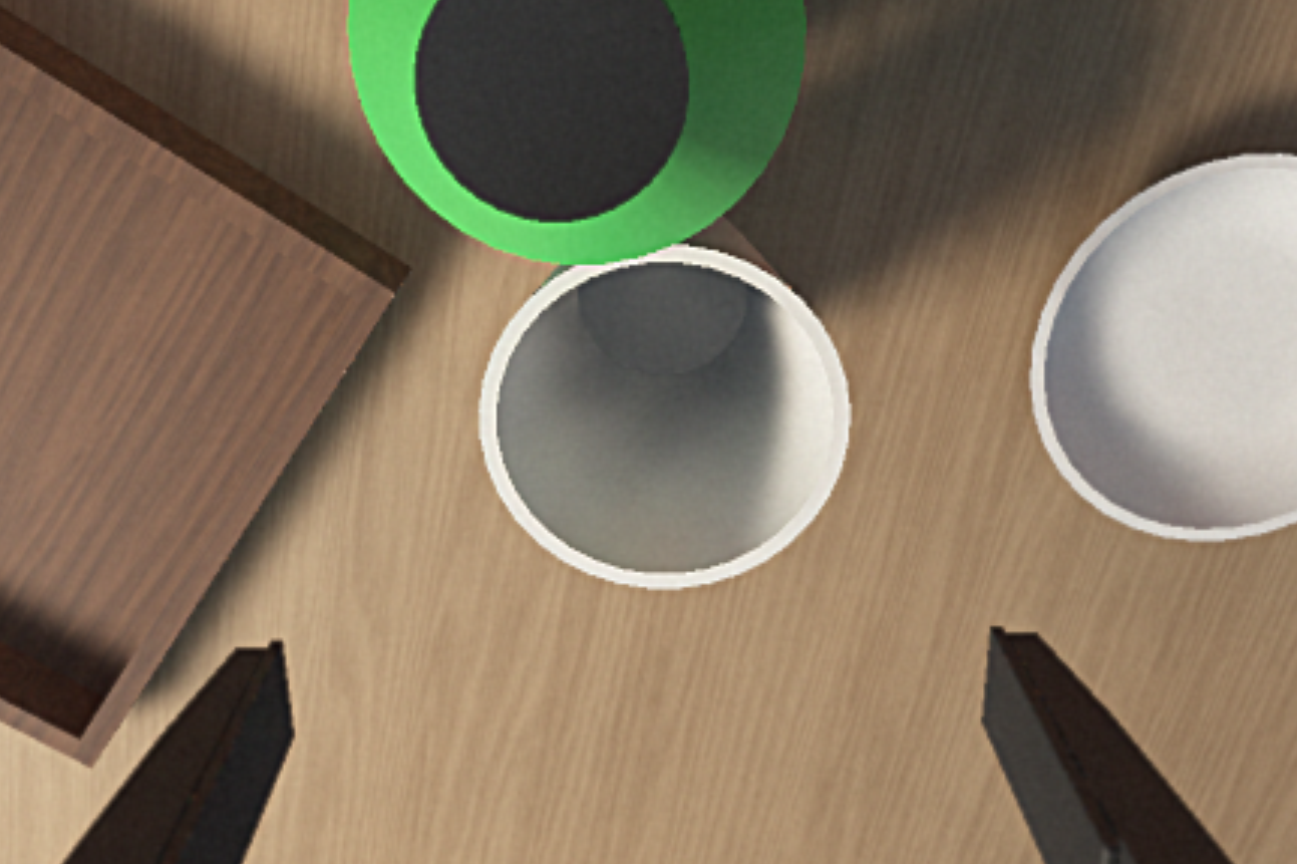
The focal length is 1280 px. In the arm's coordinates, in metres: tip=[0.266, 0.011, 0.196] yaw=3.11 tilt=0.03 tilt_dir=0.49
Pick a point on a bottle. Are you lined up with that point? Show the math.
Bottle: pixel (576, 28)
Spot straight below the gripper: (649, 233)
Error right in the picture ≈ -0.007 m
Error up in the picture ≈ 0.060 m
Picture right, in the arm's axes = (cos(yaw), sin(yaw)) = (cos(3.11), sin(3.11)) = (-1.000, 0.032)
Picture up, in the arm's axes = (-sin(yaw), cos(yaw)) = (-0.032, -1.000)
Move = error right * picture right + error up * picture up = -0.007 * (-1.000, 0.032) + 0.060 * (-0.032, -1.000) = (0.005, -0.060) m
New position = tip + move = (0.266, 0.011) + (0.005, -0.060) = (0.271, -0.049) m
Distance to move = sqrt(0.005^2 + (-0.060)^2) = 0.060 m
Lined up (within 0.02 m)? 0.060 >= 0.02, so no
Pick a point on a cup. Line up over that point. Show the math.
Cup: pixel (666, 413)
Spot straight below the gripper: (649, 233)
Error right in the picture ≈ 0.003 m
Error up in the picture ≈ -0.037 m
Picture right, in the arm's axes = (cos(yaw), sin(yaw)) = (cos(3.11), sin(3.11)) = (-1.000, 0.032)
Picture up, in the arm's axes = (-sin(yaw), cos(yaw)) = (-0.032, -1.000)
Move = error right * picture right + error up * picture up = 0.003 * (-1.000, 0.032) + (-0.037) * (-0.032, -1.000) = (-0.002, 0.037) m
New position = tip + move = (0.266, 0.011) + (-0.002, 0.037) = (0.264, 0.048) m
Distance to move = sqrt((-0.002)^2 + 0.037^2) = 0.037 m
Lined up before the move (within 0.02 m)? 0.037 >= 0.02, so no
